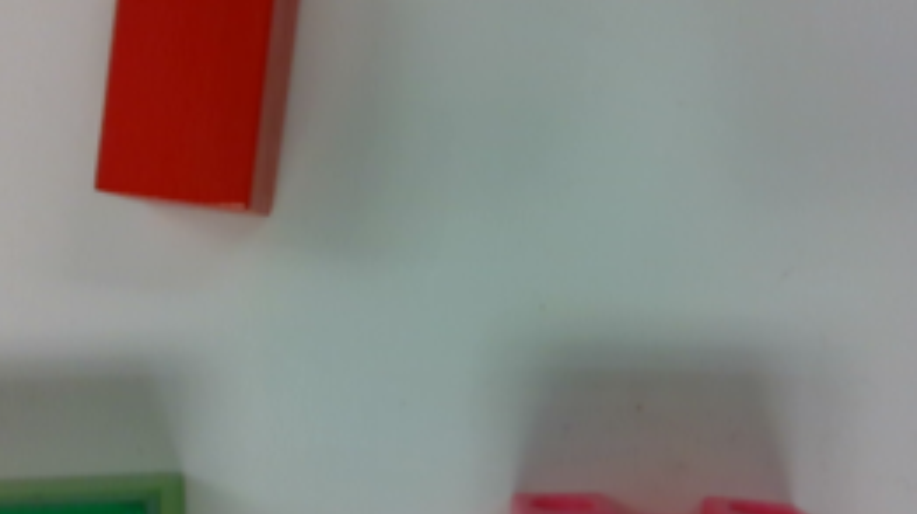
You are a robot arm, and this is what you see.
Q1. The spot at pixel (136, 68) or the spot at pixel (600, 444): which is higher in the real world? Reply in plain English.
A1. The one that's higher is the spot at pixel (136, 68).

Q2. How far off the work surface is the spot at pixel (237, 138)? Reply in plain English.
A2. Measured up from the work surface, the spot at pixel (237, 138) is at 2.8cm.

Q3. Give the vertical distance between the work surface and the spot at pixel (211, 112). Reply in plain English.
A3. Relative to the work surface, the height of the spot at pixel (211, 112) is 2.8cm.

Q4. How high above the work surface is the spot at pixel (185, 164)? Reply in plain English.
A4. The spot at pixel (185, 164) is 2.8cm above the work surface.

